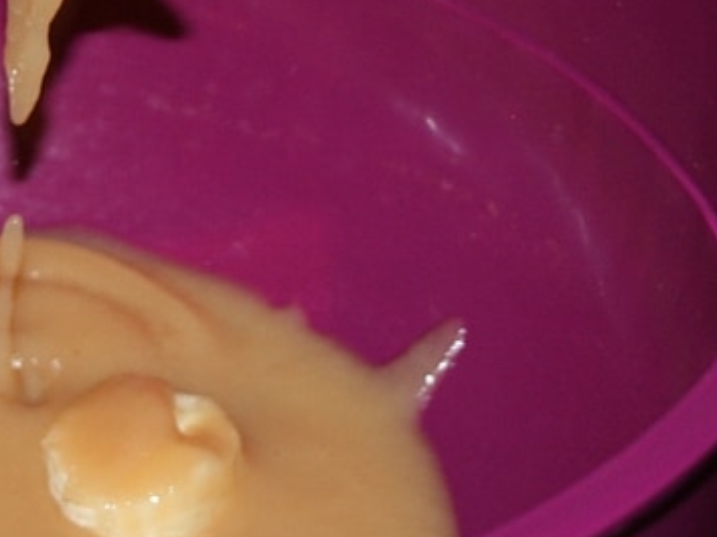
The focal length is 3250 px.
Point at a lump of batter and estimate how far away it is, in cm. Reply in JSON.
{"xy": [142, 465], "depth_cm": 58.8}
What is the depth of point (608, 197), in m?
0.606
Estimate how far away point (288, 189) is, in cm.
66.5
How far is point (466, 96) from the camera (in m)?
0.643
